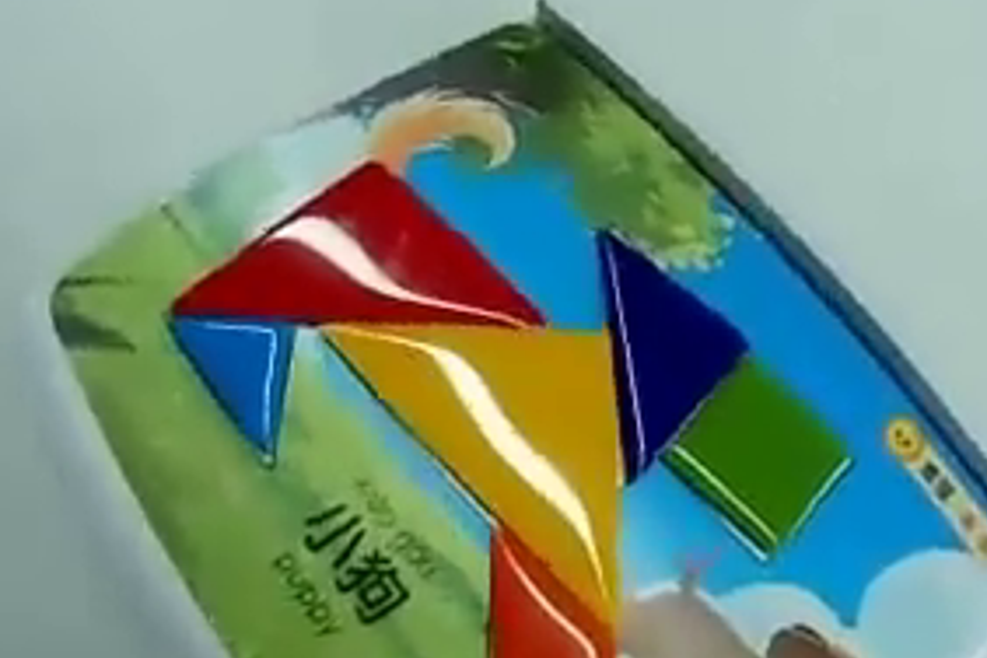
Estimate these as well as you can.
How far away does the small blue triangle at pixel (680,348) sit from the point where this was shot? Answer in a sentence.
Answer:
The depth is 6.2 in.
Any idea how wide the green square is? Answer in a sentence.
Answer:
It measures about 1.3 in.
